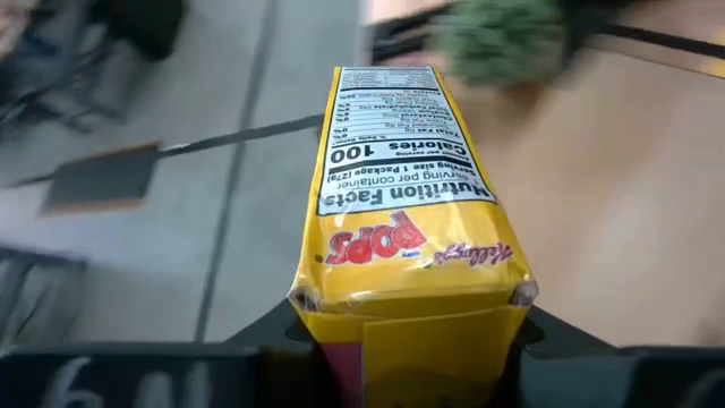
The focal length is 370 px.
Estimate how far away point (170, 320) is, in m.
1.919
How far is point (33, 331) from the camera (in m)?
2.423
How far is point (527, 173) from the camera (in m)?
0.355
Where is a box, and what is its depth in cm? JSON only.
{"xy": [414, 323], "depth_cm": 5.6}
